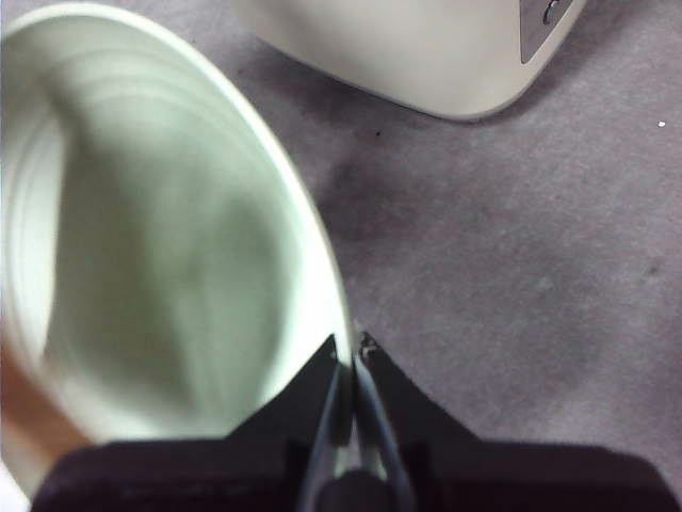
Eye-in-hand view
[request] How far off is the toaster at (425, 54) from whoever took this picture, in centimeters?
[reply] 25.7 cm from the camera.
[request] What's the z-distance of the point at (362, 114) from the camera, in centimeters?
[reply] Looks like 35.3 cm.
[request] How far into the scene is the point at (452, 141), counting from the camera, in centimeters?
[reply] Around 32.1 cm.
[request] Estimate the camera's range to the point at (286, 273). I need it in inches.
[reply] The point at (286, 273) sits about 6.0 in away.
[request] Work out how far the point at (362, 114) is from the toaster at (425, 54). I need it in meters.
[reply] Looks like 0.101 m.
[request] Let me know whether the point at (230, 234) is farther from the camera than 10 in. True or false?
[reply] false
